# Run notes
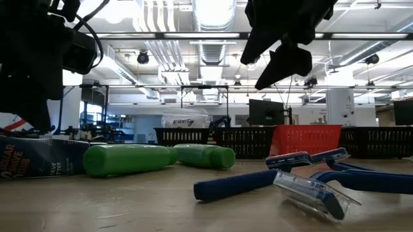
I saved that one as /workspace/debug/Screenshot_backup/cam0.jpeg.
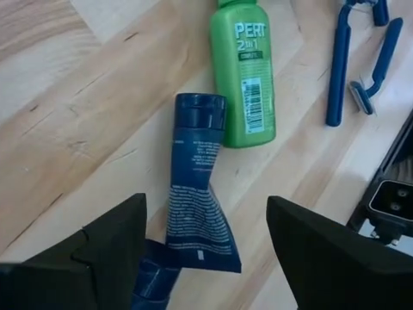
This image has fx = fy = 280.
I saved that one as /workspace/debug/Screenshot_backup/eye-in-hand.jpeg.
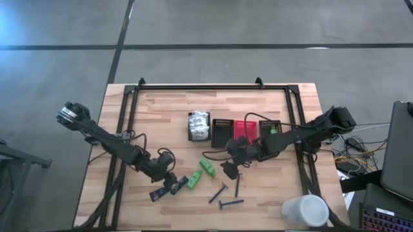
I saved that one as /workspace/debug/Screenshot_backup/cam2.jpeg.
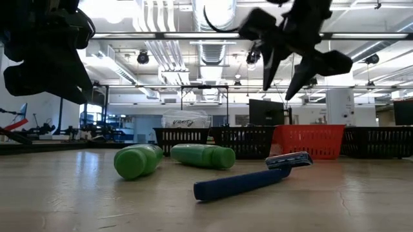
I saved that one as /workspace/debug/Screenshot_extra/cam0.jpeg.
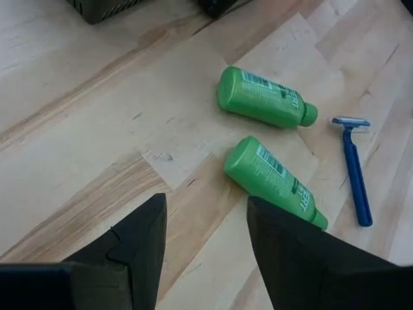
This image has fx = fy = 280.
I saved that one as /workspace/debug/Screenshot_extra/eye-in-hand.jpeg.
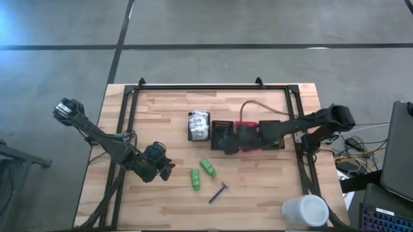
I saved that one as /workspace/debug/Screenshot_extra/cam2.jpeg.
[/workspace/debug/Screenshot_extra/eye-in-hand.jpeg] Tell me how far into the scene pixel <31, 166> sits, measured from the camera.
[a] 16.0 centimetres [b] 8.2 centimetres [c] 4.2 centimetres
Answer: a
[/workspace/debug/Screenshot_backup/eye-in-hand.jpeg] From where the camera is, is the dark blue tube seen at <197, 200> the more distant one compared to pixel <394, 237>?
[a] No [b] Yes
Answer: a
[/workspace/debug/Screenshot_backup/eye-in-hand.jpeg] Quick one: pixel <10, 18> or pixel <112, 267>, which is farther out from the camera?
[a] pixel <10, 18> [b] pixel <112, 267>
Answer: a
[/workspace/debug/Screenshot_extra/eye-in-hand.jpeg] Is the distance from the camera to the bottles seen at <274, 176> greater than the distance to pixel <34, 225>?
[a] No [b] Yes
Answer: b
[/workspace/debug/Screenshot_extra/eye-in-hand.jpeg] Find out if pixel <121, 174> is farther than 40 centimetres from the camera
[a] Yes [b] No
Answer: b
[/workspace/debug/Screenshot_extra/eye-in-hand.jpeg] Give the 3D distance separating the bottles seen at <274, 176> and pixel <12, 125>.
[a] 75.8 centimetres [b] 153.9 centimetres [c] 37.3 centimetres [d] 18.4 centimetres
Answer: d
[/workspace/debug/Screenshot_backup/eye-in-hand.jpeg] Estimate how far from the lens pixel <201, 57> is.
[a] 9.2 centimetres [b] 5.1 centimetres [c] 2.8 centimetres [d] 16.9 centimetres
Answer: d
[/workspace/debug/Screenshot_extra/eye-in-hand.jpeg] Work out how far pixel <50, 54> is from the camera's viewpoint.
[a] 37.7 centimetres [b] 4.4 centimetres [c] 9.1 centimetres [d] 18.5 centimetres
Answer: d
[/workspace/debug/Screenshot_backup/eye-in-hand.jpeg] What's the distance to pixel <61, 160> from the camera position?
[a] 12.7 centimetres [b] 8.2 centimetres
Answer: a
